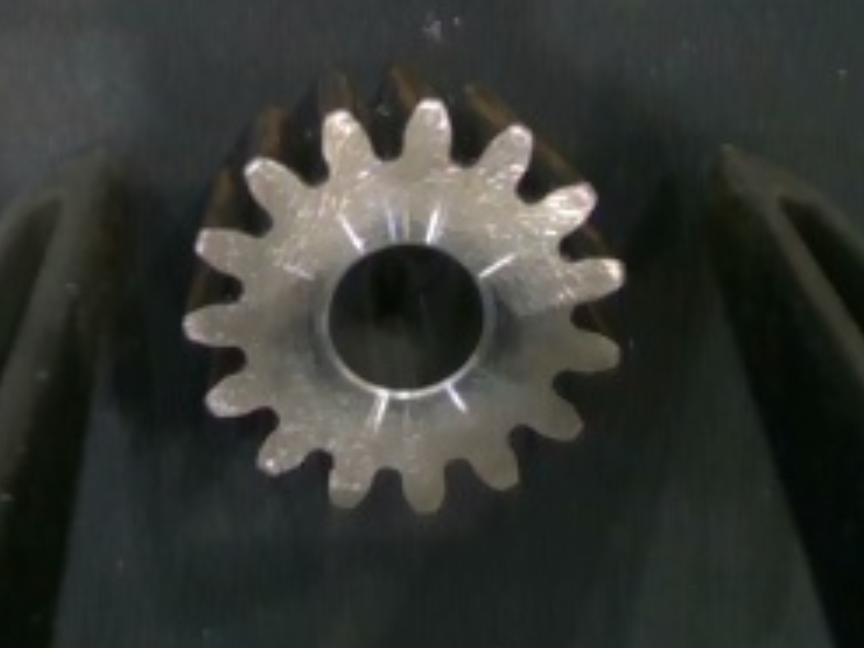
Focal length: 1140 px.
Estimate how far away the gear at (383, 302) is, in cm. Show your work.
Actual size ≈ 3.2 cm
Edge pixels: (237, 296), (579, 311)
Apparent size = sqrt((579 - 237)^2 + (311 - 296)^2) = 342 px
Distance from the camera = focal length * actual size / apparent size = 1140 * 3.2 / 342 = 10.7 cm
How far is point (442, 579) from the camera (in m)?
0.15
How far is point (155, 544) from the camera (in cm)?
14.4
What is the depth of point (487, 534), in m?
0.14
